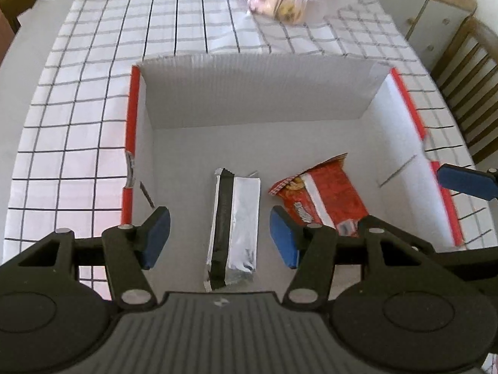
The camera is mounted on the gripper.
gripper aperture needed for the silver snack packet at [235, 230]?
Around 0.043 meters.
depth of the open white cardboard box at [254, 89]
Around 0.287 meters.
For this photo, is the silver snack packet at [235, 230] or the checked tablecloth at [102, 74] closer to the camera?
The silver snack packet.
